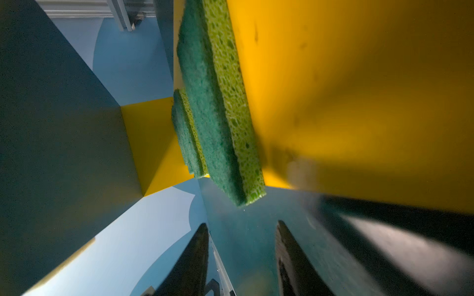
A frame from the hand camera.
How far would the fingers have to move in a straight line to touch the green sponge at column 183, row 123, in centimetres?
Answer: 16.6 cm in a straight line.
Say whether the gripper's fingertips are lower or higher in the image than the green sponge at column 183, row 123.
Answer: In the image, the gripper's fingertips appear lower than the green sponge at column 183, row 123.
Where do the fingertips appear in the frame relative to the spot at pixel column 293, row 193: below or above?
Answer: The fingertips appear below the spot at pixel column 293, row 193 in the frame.
